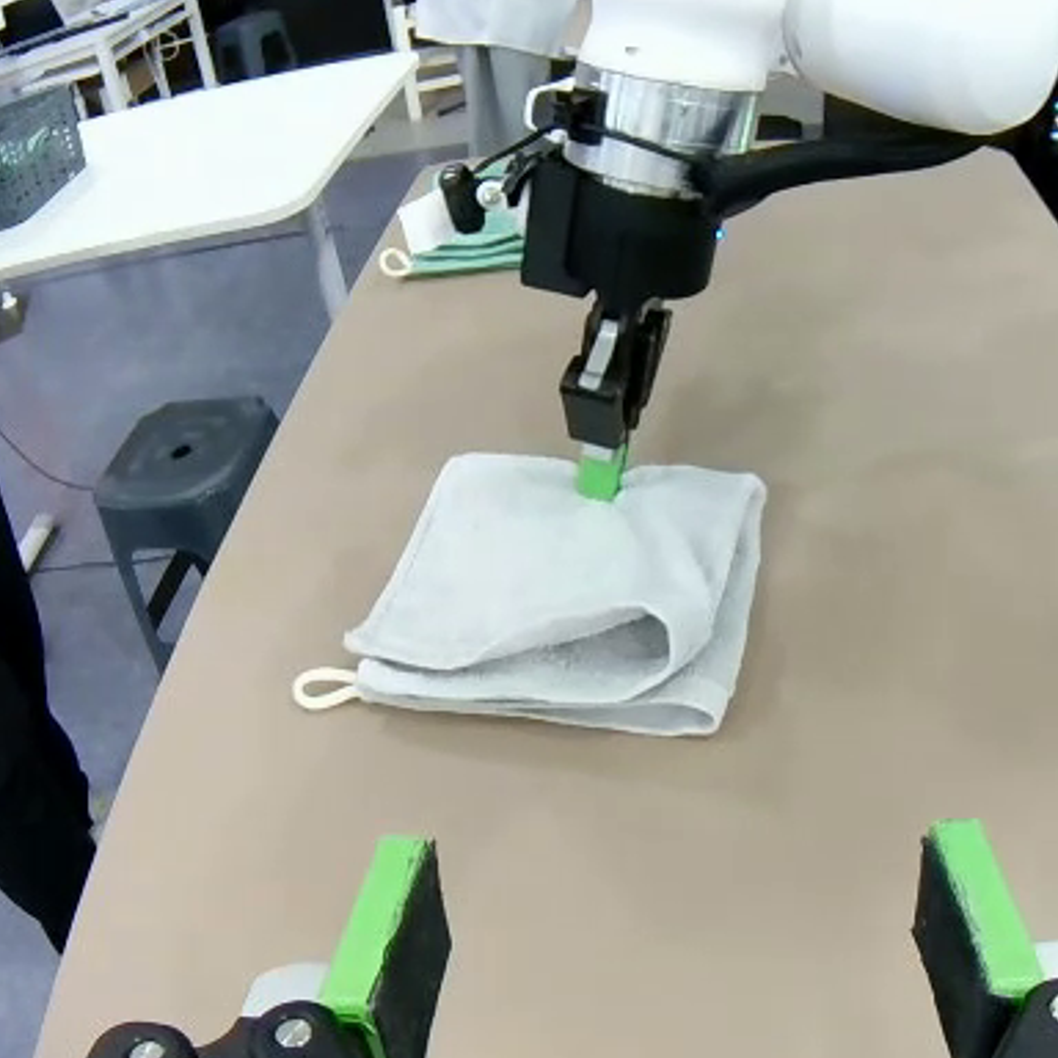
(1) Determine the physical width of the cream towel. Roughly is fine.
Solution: approximately 192 mm
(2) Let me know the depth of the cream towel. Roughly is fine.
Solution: approximately 512 mm
